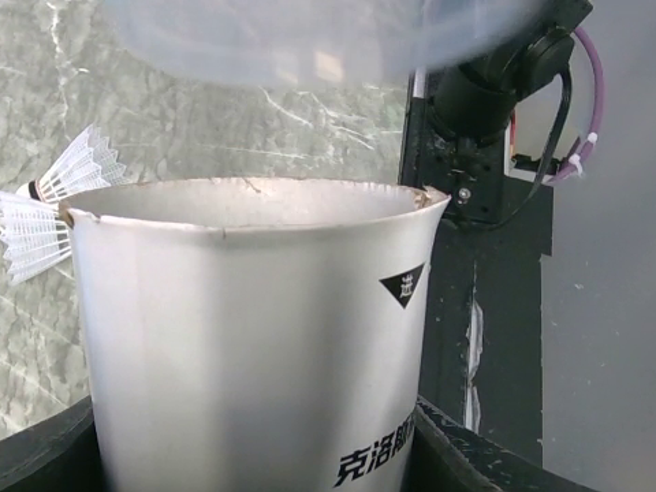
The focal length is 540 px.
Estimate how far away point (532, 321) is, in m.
0.396
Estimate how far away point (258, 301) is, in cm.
6.9
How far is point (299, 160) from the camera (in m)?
0.436
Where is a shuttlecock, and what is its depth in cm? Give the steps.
Location: (34, 234)
Edges: (25, 196), (42, 271)
Size in the image = √((42 − 25)² + (271 − 196)²) = 77 px
Physical size ≈ 5.6 cm
Distance = focal length × physical size / size in the image = 540 × 5.6 / 77 = 39.3 cm
